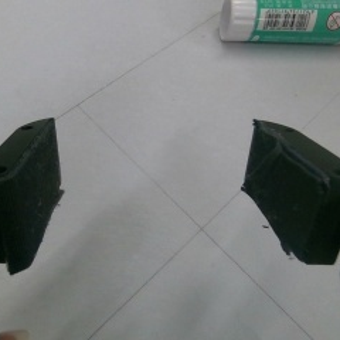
Measure how far point (132, 169) and the glue stick at (309, 20) are from each other. (in mm)
133
Estimate depth: the glue stick at (309, 20). (in mm)
184
I need to know which is nearer the camera, point (327, 194) or point (132, 169).
point (327, 194)
depth of point (5, 150)
(in mm)
82
